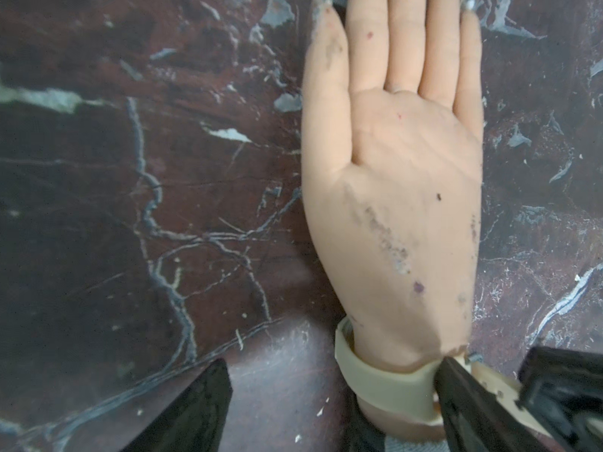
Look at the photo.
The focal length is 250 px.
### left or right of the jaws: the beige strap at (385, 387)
right

